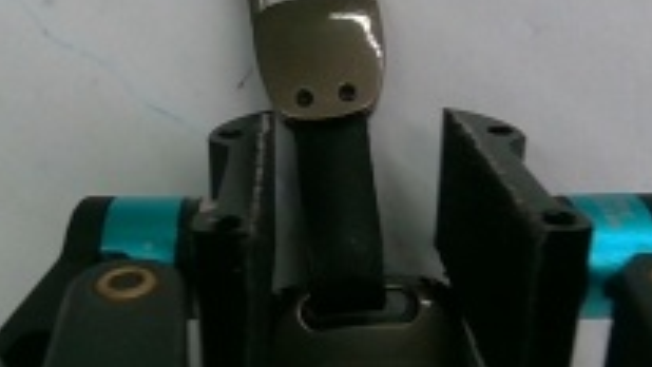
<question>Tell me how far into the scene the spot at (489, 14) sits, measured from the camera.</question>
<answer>11.6 centimetres</answer>
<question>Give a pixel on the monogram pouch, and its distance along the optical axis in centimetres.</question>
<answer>There isn't a monogram pouch in this view.</answer>
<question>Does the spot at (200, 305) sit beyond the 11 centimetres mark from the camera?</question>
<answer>No</answer>
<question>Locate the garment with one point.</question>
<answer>This photo doesn't show any garment.</answer>
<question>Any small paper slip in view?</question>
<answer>No</answer>
